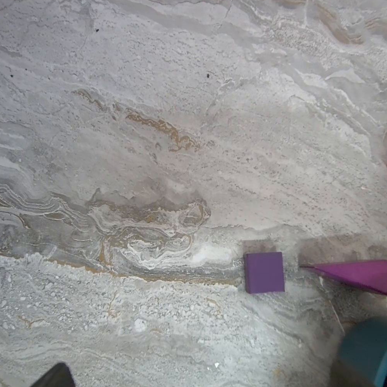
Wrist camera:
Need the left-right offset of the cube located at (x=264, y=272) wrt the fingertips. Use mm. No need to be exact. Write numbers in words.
Right by fifty millimetres.
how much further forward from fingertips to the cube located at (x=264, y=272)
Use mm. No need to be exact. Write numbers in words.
One hundred five millimetres.
